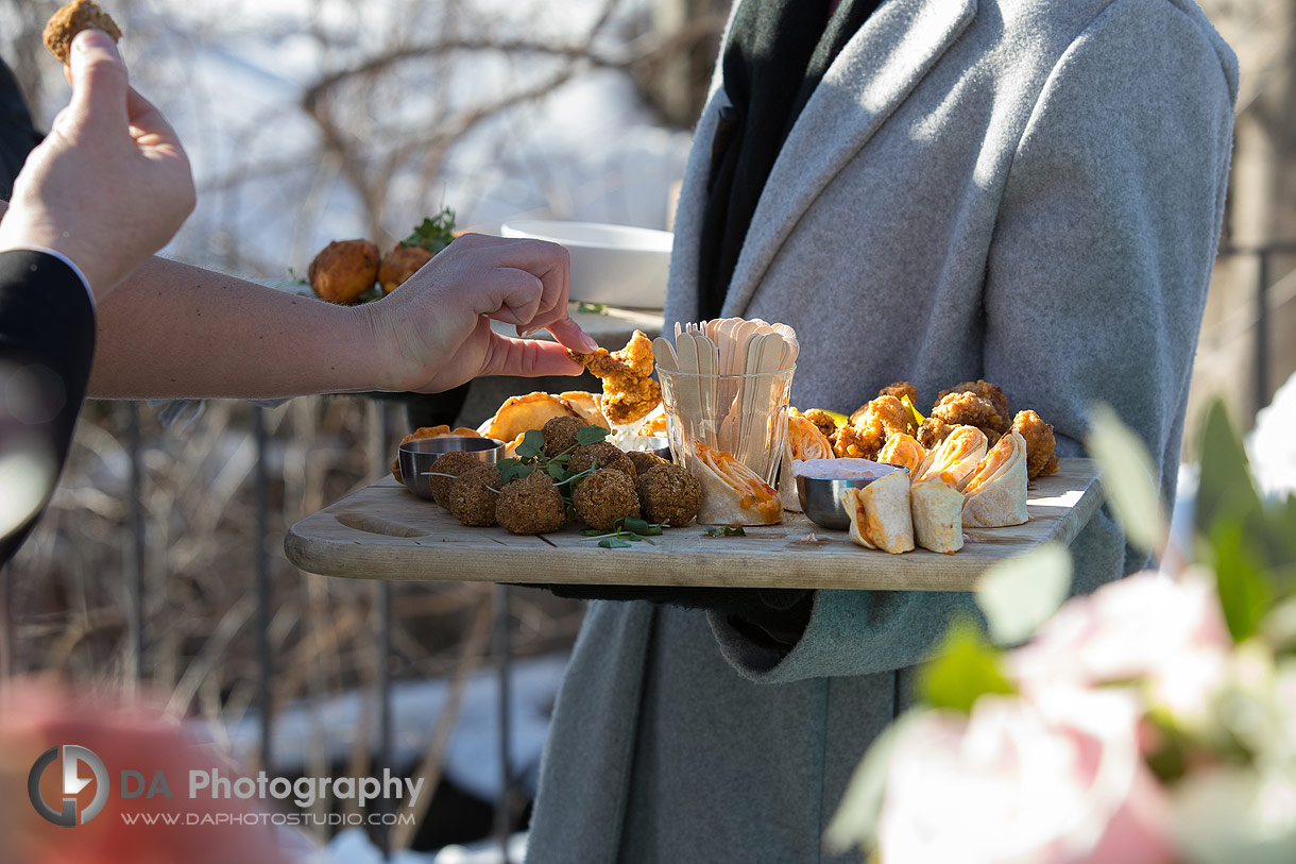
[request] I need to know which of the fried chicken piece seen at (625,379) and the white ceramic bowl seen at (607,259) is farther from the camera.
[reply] the white ceramic bowl
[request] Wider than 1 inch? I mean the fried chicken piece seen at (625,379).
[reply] yes
